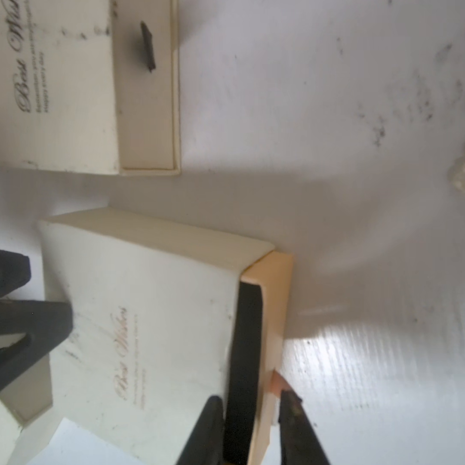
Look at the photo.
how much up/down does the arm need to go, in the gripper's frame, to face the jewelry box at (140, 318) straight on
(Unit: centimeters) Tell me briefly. Offset is 1.9 centimetres up.
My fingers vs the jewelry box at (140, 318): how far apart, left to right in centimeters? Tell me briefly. It's 3.9 centimetres left.
